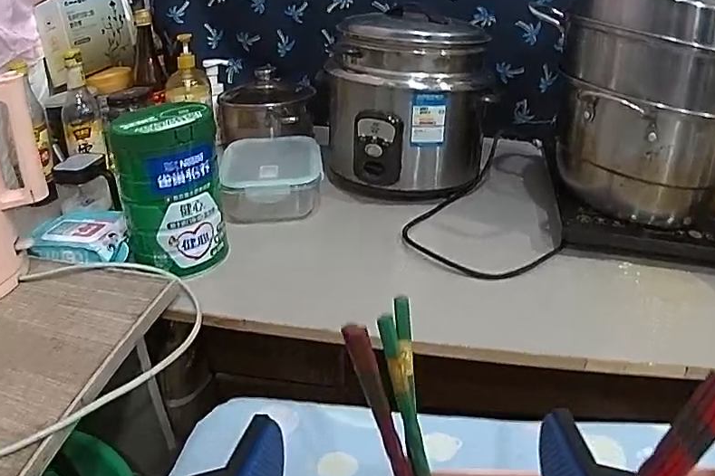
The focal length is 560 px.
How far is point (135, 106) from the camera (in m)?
0.813
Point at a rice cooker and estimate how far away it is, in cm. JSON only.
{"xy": [408, 114], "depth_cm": 74.7}
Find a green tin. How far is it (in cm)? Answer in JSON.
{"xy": [172, 186], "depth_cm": 57.3}
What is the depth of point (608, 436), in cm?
49.4
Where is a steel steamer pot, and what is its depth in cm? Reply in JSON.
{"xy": [661, 96], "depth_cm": 60.9}
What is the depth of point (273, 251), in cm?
69.9
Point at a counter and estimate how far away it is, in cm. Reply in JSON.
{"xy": [589, 304], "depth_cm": 63.1}
